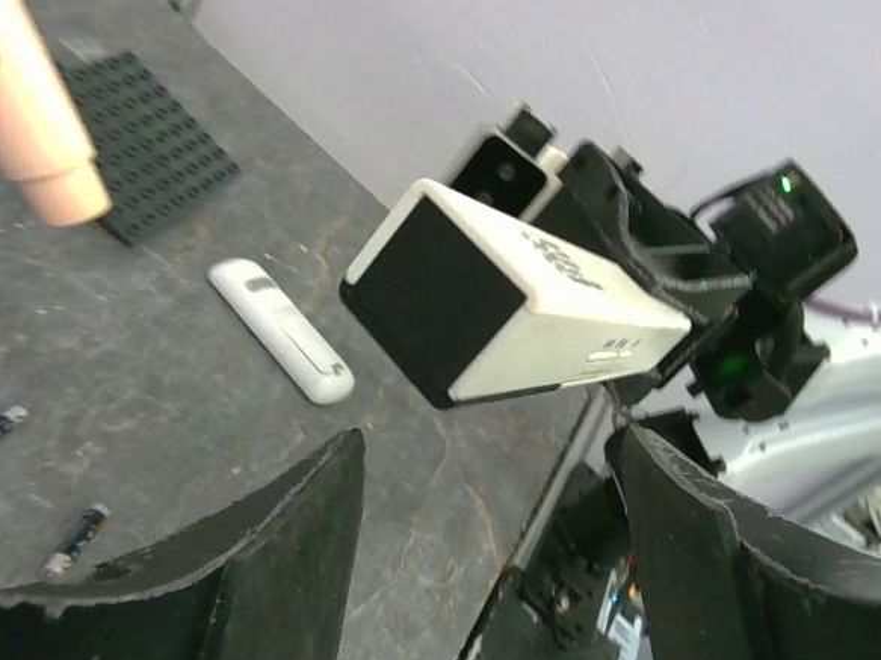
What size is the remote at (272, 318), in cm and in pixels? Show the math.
True span ≈ 14.3 cm
Endpoints: (224, 261), (341, 398)
Span in the image = √((341 - 224)² + (398 - 261)²) = 180 px
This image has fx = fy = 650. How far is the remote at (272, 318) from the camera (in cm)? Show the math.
Distance from the camera = focal length · true span / span in the image = 650 · 14.3 / 180 = 51.6 cm
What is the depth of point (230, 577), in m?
0.074
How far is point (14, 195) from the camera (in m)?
0.444
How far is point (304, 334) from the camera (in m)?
0.506
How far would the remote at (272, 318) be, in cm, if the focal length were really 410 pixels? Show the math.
Distance from the camera = focal length · true span / span in the image = 410 · 14.3 / 180 = 32.6 cm
